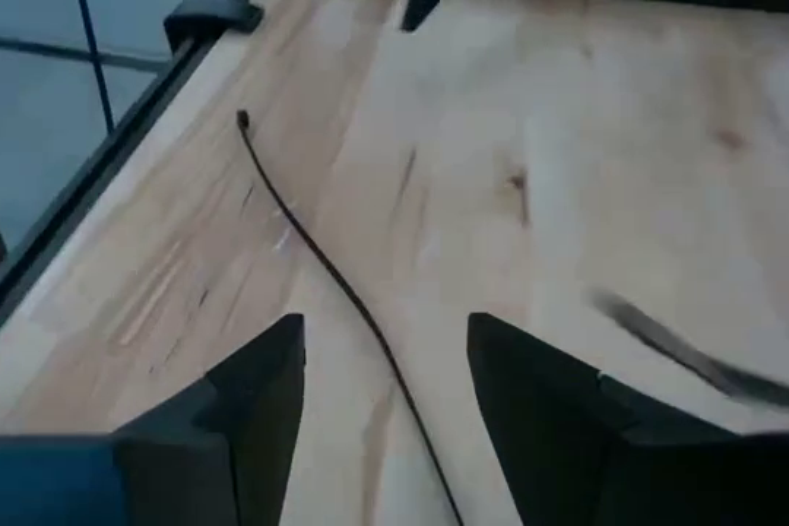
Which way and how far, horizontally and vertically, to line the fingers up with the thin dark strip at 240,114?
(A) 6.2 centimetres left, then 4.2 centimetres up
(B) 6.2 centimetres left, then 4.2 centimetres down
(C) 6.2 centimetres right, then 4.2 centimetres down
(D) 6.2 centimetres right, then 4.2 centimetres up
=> A
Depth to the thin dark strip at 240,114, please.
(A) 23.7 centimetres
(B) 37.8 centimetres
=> A
